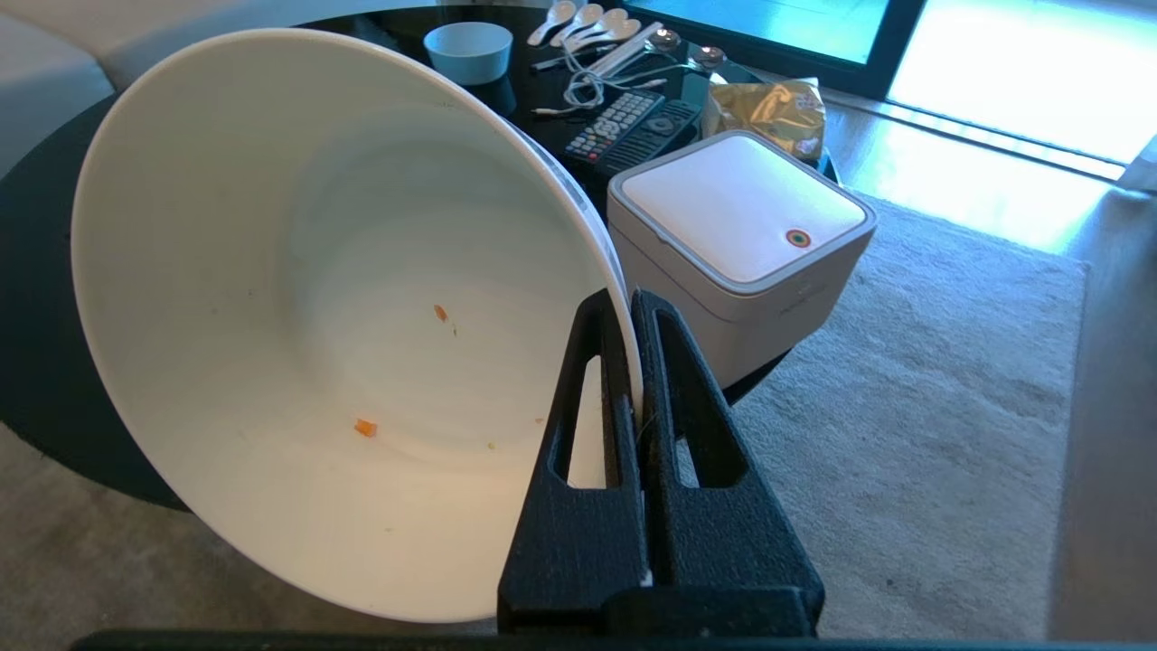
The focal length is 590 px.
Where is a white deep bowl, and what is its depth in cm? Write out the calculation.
Position in the image: (467, 46)
Endpoints: (427, 53), (510, 53)
Size in pixels = 510 - 427 = 83 px
Physical size ≈ 11.0 cm
Distance from the camera = focal length × physical size / size in pixels = 590 × 11.0 / 83 = 78.2 cm
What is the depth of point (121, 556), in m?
0.79
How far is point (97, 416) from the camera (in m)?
0.42
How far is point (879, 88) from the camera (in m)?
1.73
